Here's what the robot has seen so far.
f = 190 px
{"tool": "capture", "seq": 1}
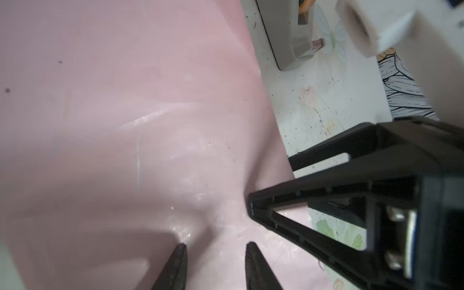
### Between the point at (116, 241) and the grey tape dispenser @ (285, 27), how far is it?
264 mm

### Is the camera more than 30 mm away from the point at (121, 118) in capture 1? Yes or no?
Yes

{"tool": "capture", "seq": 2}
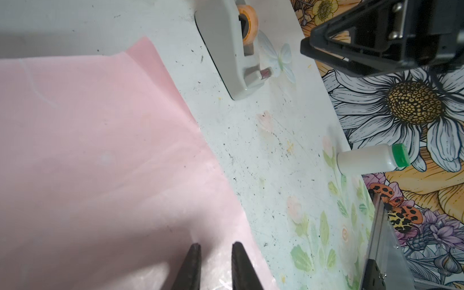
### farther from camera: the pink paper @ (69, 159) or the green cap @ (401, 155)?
The green cap

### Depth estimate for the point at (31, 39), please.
126 mm

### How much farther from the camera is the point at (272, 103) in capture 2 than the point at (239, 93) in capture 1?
200 mm

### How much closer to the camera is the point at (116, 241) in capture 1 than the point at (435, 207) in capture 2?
445 mm

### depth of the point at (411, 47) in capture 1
90 mm

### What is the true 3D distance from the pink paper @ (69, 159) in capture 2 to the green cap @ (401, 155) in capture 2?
462 mm

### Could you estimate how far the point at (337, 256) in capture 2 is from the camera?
346 mm

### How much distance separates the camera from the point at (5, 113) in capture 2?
59 mm

